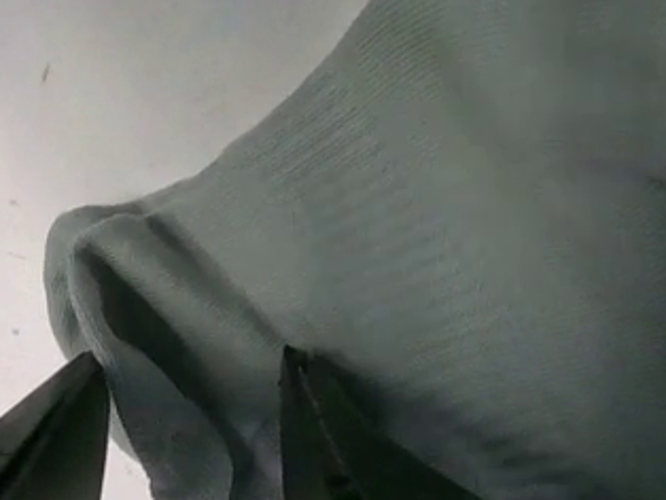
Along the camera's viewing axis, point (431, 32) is 0.110 meters out.
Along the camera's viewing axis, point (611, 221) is 0.106 meters out.
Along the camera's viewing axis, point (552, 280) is 0.113 meters out.
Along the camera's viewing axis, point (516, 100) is 0.106 meters out.
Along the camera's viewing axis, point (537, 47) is 0.102 meters out.
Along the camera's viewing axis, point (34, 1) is 0.159 meters out.
